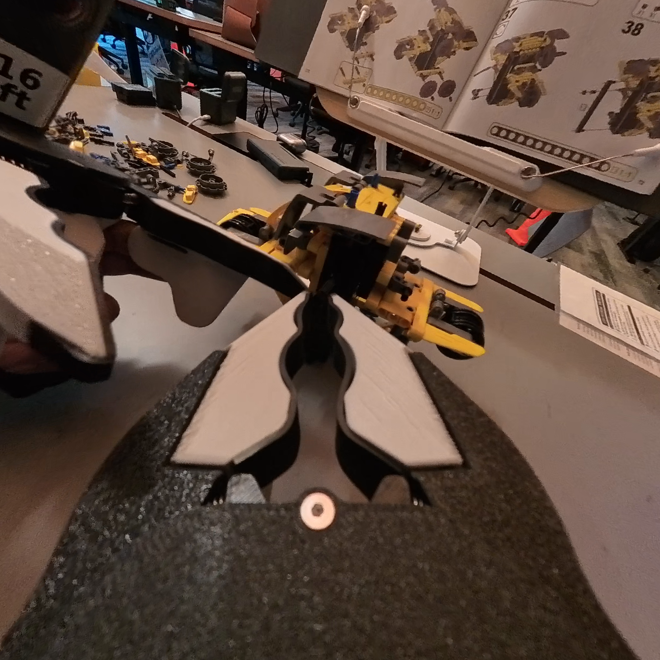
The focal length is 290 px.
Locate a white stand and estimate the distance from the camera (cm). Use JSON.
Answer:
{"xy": [447, 249], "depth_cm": 44.3}

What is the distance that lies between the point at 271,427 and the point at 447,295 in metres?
0.179

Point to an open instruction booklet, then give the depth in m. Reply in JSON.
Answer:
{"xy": [505, 49], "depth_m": 0.257}

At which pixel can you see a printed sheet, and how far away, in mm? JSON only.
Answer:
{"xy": [619, 313], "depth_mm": 448}

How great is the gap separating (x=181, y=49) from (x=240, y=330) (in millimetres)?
3503

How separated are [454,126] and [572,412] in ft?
0.957

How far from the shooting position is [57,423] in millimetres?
159

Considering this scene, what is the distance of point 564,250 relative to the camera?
2.922 meters

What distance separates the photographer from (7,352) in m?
0.119

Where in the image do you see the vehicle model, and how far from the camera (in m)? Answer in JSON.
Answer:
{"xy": [357, 254], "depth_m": 0.166}

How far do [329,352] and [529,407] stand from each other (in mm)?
186

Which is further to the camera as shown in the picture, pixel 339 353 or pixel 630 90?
pixel 630 90

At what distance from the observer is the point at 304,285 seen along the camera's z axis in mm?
157

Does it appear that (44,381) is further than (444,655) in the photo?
Yes

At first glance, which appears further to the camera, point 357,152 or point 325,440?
point 357,152

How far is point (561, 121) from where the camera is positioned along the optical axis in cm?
25.4

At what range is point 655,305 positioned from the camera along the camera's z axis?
2520 mm

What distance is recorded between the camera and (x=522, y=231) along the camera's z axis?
268.5cm

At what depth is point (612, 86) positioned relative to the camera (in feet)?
0.782

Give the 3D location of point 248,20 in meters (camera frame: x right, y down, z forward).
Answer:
(-0.464, -1.741, 1.602)

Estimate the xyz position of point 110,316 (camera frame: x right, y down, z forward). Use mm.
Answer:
(-121, -8, 159)
